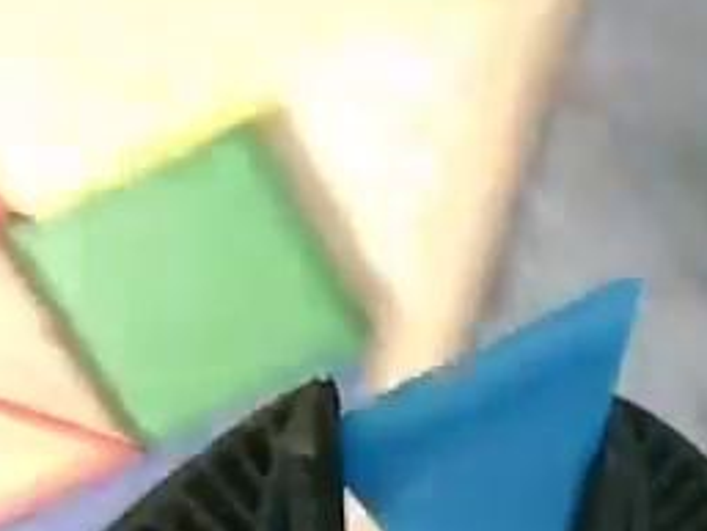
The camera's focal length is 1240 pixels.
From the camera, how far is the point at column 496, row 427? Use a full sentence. The camera sees the point at column 496, row 427 at a depth of 12.0 cm.
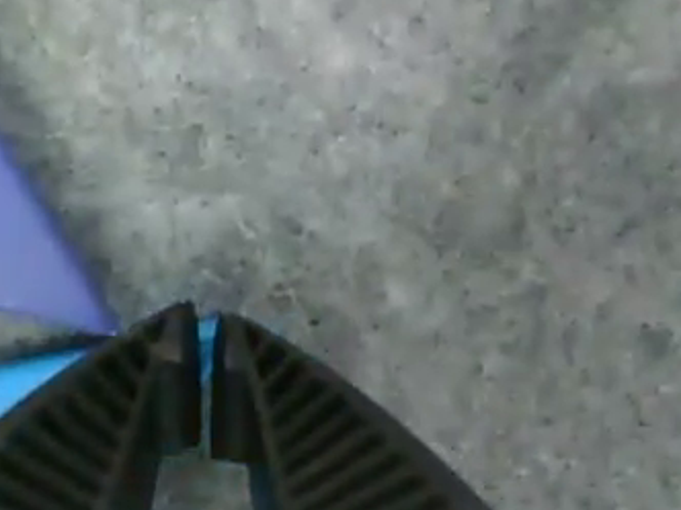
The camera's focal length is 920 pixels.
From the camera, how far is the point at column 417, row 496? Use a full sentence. The camera sees the point at column 417, row 496 at a depth of 9.4 cm.
